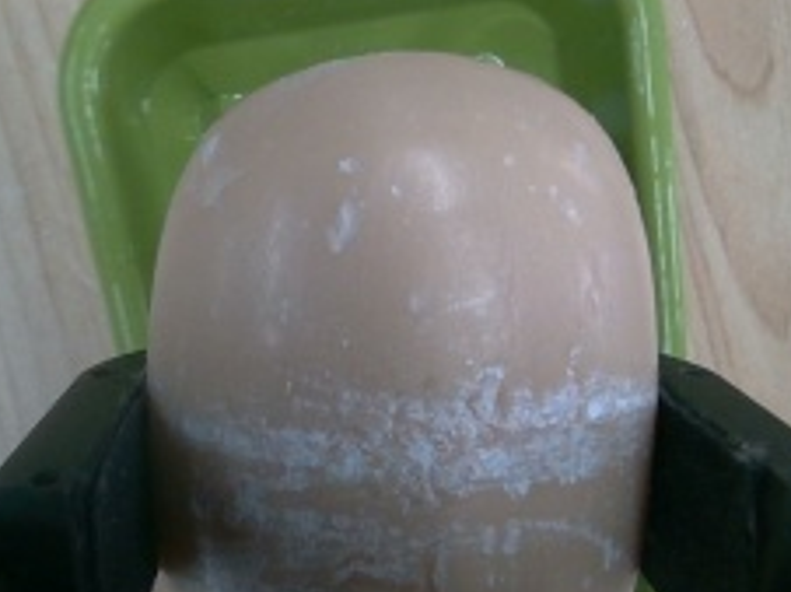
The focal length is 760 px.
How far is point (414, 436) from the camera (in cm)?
6.8
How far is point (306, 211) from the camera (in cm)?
6.6
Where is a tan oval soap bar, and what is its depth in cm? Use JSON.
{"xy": [404, 352], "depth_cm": 6.7}
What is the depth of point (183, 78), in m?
0.12
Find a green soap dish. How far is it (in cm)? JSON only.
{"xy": [194, 29], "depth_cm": 11.4}
